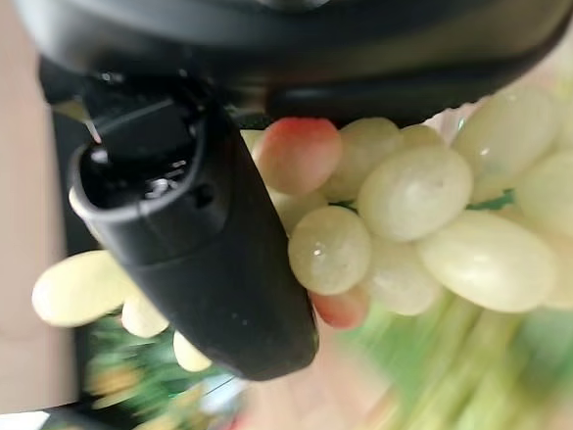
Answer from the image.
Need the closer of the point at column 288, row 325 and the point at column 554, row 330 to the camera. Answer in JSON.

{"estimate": "point at column 288, row 325"}

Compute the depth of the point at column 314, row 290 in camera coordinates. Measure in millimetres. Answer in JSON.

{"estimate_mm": 79}

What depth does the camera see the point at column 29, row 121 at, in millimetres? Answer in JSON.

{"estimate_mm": 132}

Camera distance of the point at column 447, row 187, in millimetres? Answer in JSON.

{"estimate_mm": 72}

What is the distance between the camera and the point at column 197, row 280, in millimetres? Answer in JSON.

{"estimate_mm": 62}

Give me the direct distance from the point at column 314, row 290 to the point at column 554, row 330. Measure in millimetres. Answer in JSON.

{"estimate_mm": 190}

